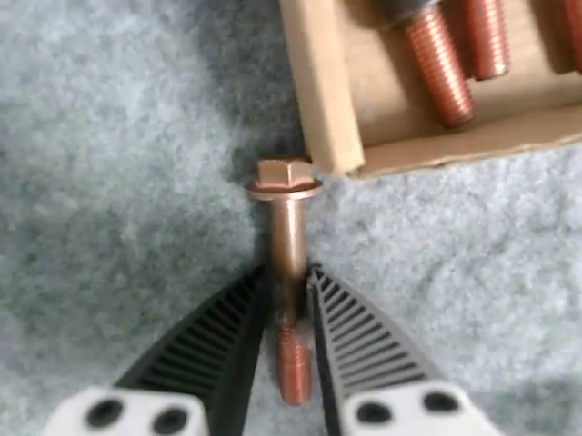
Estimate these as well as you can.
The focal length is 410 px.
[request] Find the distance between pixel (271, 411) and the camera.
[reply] ~13.8 centimeters
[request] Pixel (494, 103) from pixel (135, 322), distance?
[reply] ~13.0 centimeters
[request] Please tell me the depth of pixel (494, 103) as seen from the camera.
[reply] ~12.4 centimeters
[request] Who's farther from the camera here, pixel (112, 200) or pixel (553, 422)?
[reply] pixel (553, 422)
